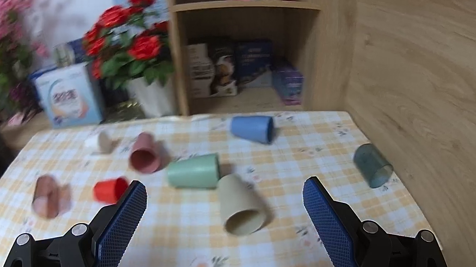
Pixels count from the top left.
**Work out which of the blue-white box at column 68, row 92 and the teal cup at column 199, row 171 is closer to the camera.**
teal cup

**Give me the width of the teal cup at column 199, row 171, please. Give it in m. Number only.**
0.064

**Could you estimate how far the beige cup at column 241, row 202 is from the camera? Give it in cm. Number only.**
34.6

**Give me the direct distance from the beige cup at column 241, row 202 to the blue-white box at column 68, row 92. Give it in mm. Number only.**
761

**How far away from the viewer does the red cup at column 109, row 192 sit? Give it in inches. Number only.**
15.2

